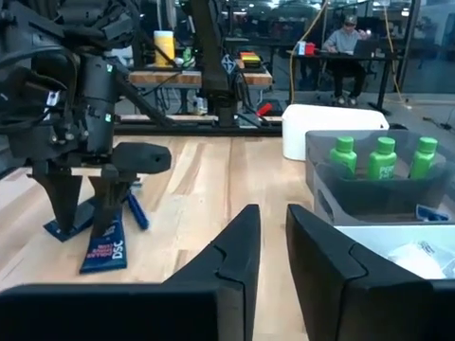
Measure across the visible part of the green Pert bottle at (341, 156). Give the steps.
Real size ~ 3.4 cm
Endpoints: (330, 156), (355, 156)
Size in the image = 355 - 330 = 25 px
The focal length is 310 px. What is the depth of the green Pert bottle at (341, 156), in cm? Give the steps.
Depth = focal length * real size / size in the image = 310 * 3.4 / 25 = 42.2 cm
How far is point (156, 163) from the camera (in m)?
0.349
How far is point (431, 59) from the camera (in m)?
4.260
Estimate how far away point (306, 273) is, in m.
0.084
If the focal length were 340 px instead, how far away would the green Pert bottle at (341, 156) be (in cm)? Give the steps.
Depth = focal length * real size / size in the image = 340 * 3.4 / 25 = 46.2 cm
